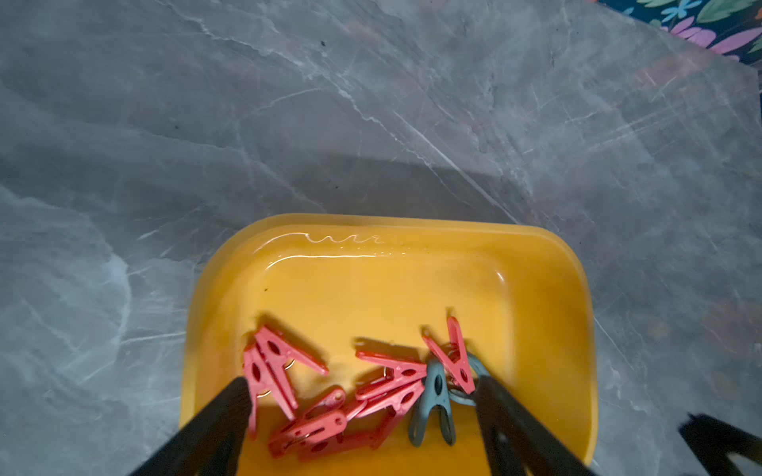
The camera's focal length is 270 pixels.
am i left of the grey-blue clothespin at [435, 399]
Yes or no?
yes

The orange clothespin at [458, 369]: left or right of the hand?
Easy: right.

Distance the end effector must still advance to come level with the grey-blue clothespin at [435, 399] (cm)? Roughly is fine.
Something like 6 centimetres.

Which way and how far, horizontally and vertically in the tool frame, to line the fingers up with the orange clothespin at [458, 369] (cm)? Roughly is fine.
Move 7 centimetres right and 9 centimetres down.

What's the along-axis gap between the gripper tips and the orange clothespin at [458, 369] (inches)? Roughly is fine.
The orange clothespin at [458, 369]: 3 inches.

